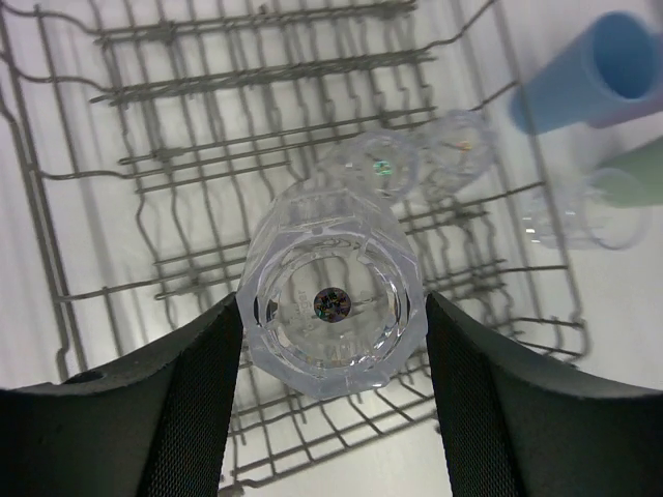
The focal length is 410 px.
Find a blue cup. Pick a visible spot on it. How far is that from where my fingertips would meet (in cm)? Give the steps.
Where the fingertips would meet: at (333, 300), depth ~ 14.9 cm
Blue cup: at (574, 87), depth ~ 38.4 cm
Ahead = object depth - fingertip depth = 38.4 - 14.9 = 23.5 cm
Right of the fingertips ~ 22.8 cm
Down from the fingertips ~ -17.4 cm
Total distance = sqrt(ahead**2 + right**2 + down**2) = sqrt(23.5**2 + 22.8**2 + (-17.4)**2) = 37.1 cm
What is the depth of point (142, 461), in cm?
7.2
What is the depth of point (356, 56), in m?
0.44
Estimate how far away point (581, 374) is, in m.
0.07
